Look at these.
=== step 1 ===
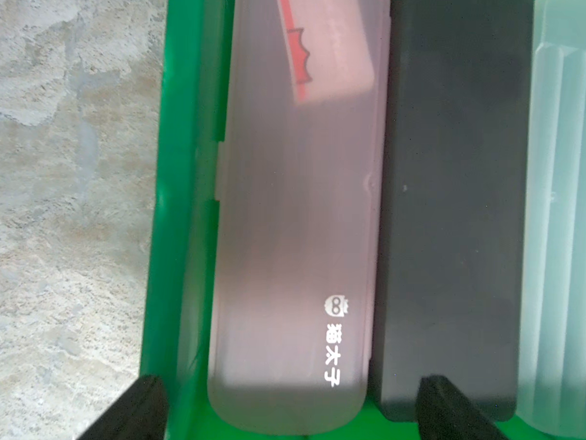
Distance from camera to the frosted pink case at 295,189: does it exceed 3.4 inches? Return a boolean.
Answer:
true
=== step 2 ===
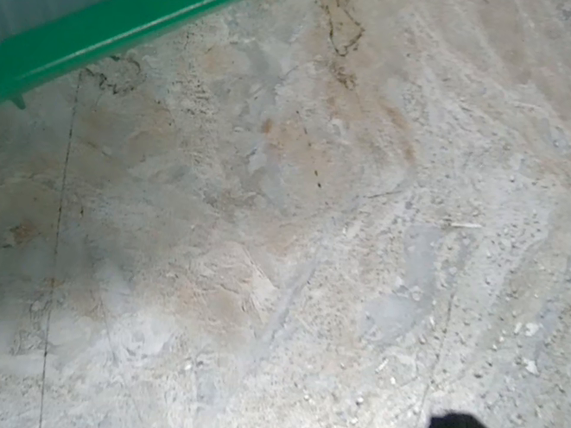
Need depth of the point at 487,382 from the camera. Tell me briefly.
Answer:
Its depth is about 9.5 inches.
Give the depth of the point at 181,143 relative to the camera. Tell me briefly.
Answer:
It's roughly 8.1 inches from the lens.
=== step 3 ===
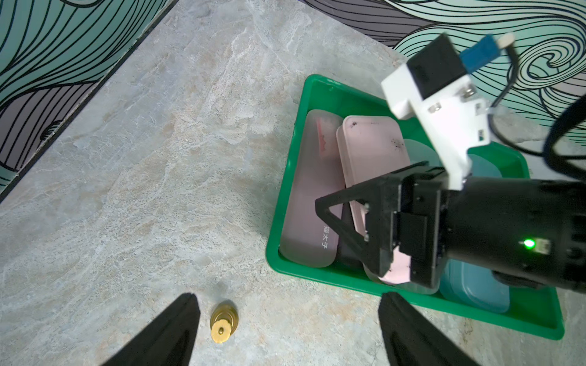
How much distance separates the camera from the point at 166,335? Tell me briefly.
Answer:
I'd estimate 2.8 inches.
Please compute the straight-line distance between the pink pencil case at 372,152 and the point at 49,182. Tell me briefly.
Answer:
Estimated: 15.3 inches.
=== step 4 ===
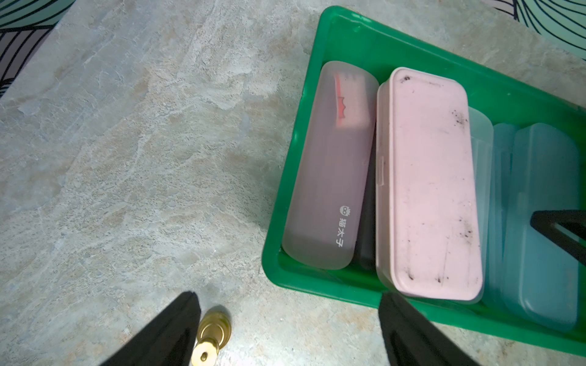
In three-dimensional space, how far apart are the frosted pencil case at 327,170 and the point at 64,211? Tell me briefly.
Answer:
roughly 9.7 inches
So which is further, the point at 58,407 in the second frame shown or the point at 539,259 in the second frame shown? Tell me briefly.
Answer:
The more distant is the point at 539,259 in the second frame shown.
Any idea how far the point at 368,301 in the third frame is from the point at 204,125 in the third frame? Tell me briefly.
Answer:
They're about 12.5 inches apart.
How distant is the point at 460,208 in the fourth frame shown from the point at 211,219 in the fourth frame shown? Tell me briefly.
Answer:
It's about 9.5 inches.
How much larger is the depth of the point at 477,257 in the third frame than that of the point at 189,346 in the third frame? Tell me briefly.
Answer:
By about 1.7 inches.
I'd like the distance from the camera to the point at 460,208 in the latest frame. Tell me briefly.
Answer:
It's about 7.7 inches away.
